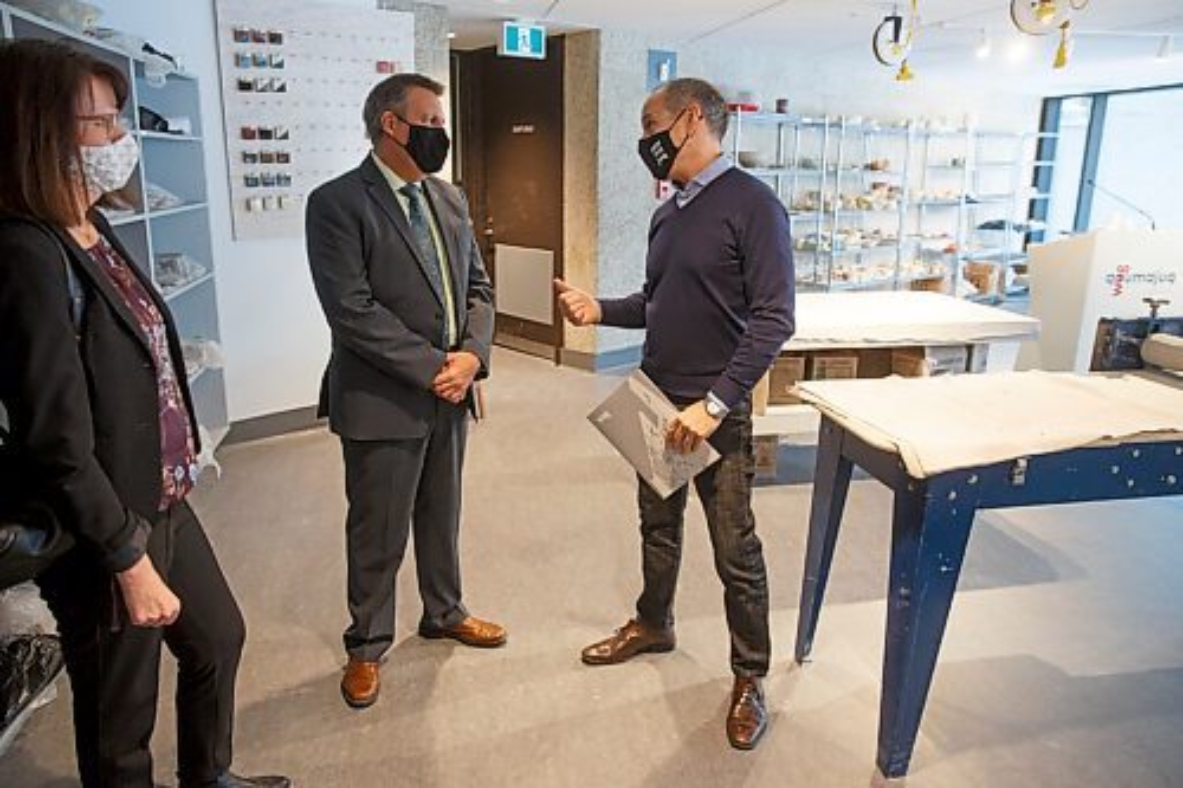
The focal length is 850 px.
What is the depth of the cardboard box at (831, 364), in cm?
382.8
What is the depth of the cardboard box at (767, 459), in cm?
388.7
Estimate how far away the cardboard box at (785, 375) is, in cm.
380.3
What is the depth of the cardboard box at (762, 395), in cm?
366.4
